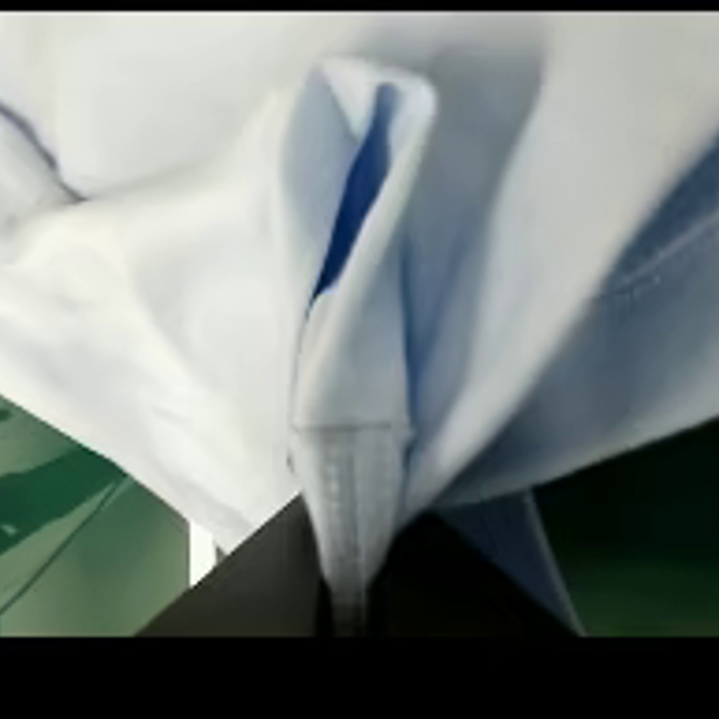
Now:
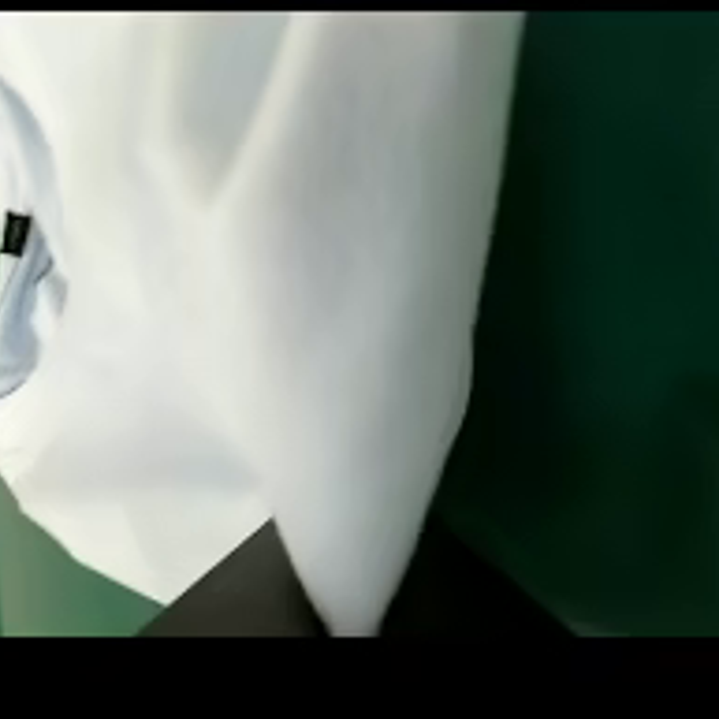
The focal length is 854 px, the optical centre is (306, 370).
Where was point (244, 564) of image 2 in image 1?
on the gripper
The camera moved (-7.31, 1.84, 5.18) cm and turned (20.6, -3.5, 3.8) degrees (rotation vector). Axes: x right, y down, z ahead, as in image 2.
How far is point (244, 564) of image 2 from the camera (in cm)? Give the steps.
Match in image 1: it moves with the camera, so can't triangulate
Estimated depth ≈ 12.3 cm
